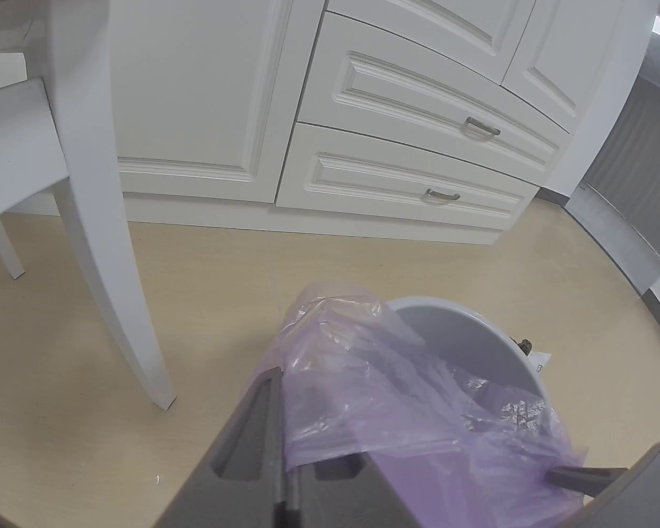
From the viewpoint, the point at column 535, row 226 is farther than the point at column 399, row 219 by approximately 60.0 cm.
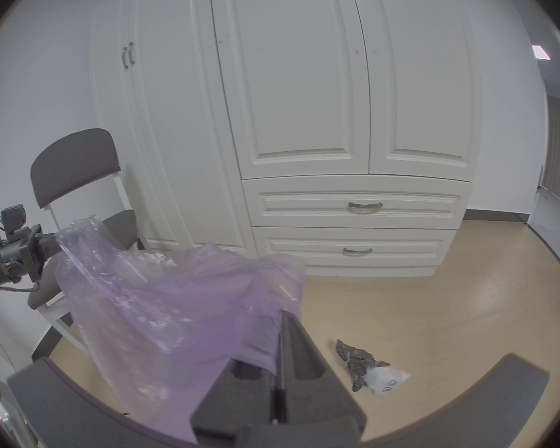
From the viewpoint, the point at column 210, row 204 is farther than the point at column 413, row 128 by approximately 26.9 cm.
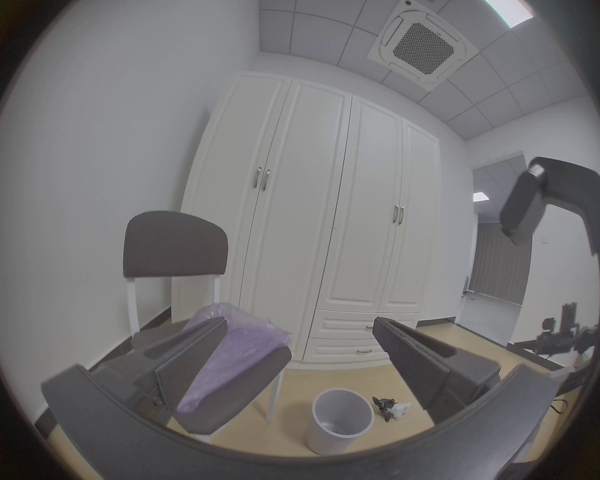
From the viewpoint, the point at column 303, row 127 is farther than the point at column 194, row 229 by approximately 28.6 cm.
